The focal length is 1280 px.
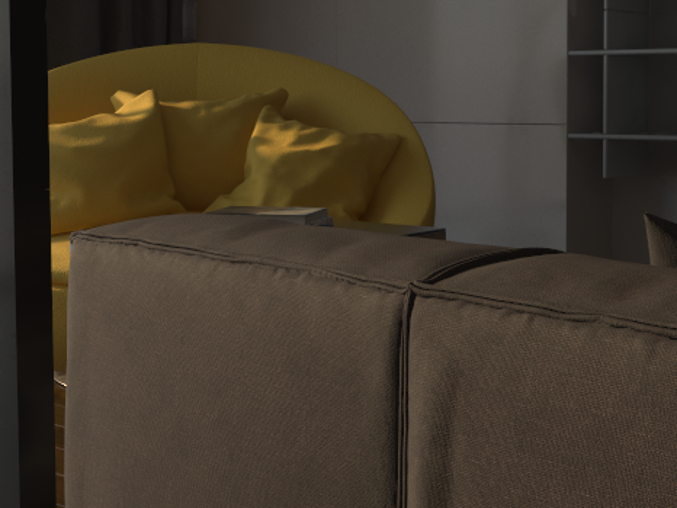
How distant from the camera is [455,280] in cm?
126

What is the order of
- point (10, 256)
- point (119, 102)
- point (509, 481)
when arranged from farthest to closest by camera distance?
point (119, 102)
point (10, 256)
point (509, 481)

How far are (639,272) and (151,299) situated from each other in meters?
0.65

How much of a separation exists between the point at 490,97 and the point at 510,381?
4.08 meters

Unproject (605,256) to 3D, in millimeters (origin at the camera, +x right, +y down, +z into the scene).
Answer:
(1092, 7, 5246)

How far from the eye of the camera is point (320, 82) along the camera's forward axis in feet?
13.9

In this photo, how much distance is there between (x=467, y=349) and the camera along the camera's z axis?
119cm

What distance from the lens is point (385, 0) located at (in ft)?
17.8

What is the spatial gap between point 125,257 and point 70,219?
6.89 feet

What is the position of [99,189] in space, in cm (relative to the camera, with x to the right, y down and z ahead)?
(-70, -19, 372)

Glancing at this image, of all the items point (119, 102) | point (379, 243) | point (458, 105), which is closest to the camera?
point (379, 243)

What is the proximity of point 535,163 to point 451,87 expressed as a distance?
50 centimetres

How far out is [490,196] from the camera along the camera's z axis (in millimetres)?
5188

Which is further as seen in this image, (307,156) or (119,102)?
(119,102)

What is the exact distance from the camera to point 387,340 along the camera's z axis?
127 centimetres

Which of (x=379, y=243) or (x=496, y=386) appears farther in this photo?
(x=379, y=243)

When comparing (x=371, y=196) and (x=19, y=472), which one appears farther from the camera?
(x=371, y=196)

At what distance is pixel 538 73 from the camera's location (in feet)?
16.3

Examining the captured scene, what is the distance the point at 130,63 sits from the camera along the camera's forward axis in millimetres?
4304

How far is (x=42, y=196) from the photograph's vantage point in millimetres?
2059

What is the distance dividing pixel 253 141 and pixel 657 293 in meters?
2.85

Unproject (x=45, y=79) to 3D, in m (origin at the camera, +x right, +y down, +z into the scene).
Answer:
(-0.47, -0.28, 2.04)

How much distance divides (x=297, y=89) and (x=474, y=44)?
3.88 feet
